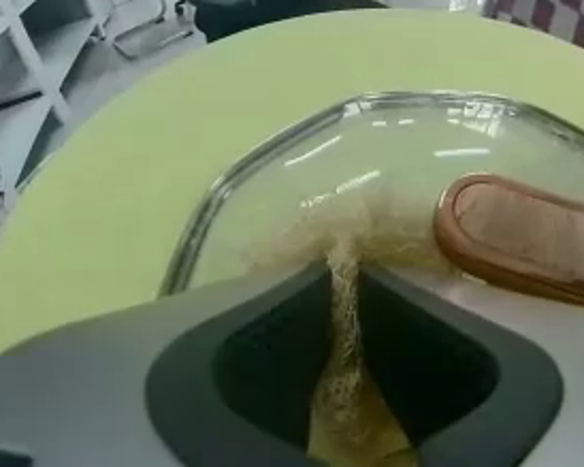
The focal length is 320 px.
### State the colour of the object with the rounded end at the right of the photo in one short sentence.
It is reddish brown.

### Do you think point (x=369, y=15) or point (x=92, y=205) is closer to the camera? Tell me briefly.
Point (x=92, y=205).

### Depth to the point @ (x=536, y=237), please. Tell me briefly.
0.09 meters.

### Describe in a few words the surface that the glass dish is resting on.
A rounded, light yellow-green tabletop

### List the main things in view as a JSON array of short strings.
["clear glass dish", "brown object with a rounded end", "light brown stringy or powdery material", "gripper", "table", "shelving"]

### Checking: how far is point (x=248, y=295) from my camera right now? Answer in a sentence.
It's about 0.09 meters away.

